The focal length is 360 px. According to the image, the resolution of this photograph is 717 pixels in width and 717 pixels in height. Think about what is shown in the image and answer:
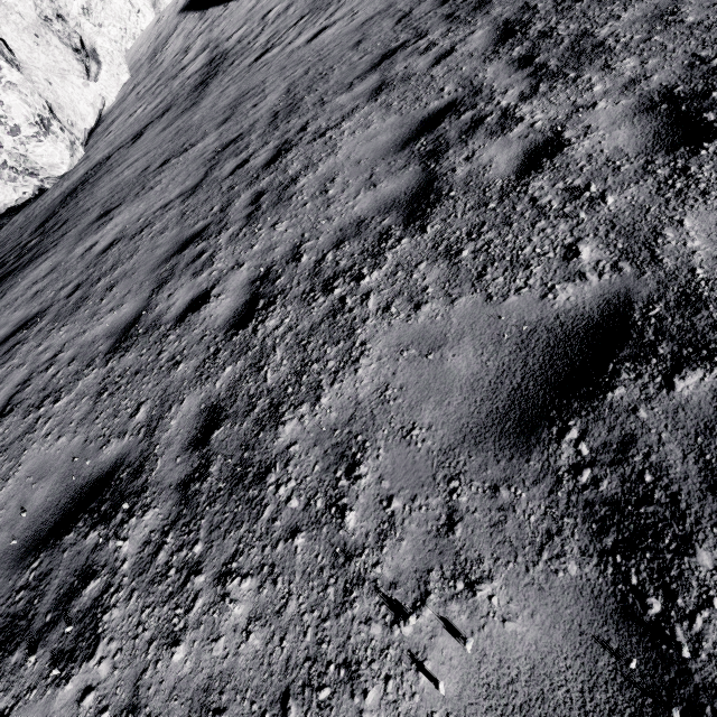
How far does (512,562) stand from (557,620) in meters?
0.25

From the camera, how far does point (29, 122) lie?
17.0 meters

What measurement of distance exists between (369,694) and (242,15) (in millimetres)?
27532

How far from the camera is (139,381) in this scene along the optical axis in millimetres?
3936

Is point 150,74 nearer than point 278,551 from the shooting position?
No

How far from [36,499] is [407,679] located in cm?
381

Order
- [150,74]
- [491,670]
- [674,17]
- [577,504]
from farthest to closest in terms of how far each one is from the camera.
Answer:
[150,74] > [674,17] > [577,504] > [491,670]

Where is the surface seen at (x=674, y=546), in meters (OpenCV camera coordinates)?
(1.30, 0.77, 1.47)

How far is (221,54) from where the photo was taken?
16.9 metres

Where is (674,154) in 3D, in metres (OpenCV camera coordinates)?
(2.38, -1.54, 2.70)

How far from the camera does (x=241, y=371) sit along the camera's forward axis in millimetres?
3307

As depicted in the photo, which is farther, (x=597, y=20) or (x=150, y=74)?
(x=150, y=74)

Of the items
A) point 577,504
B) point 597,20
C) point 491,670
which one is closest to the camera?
point 491,670

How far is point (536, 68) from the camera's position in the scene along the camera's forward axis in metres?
4.42

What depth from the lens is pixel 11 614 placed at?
2.73 meters

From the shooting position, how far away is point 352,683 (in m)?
1.65

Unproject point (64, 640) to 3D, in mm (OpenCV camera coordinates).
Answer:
(-1979, 1896, 2412)

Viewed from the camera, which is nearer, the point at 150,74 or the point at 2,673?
the point at 2,673

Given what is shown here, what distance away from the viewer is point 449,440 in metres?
2.12

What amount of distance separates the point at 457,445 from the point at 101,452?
338 cm

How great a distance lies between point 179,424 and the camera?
323 centimetres

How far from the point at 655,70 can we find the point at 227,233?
523 cm

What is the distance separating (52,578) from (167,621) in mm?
1345
